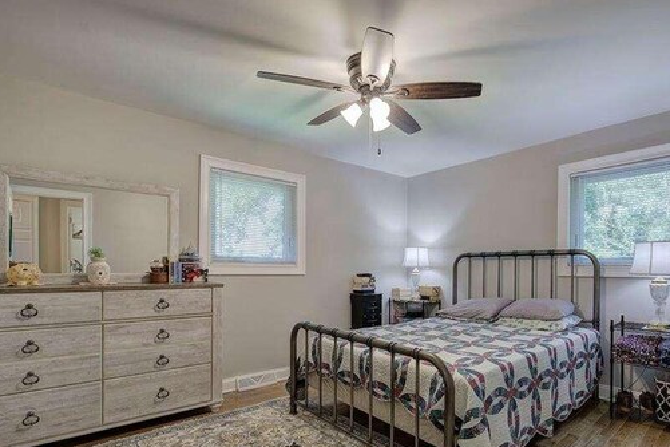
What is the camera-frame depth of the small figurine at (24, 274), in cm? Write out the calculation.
Edges: (6, 274), (42, 274)
Physical span parallel to the image plane ≈ 23.6 cm
Span in pixels = 42 − 6 = 36 px
Focal length ≈ 360 px
Depth = focal length × physical span / span in pixels = 360 × 23.6 / 36 = 236.0 cm
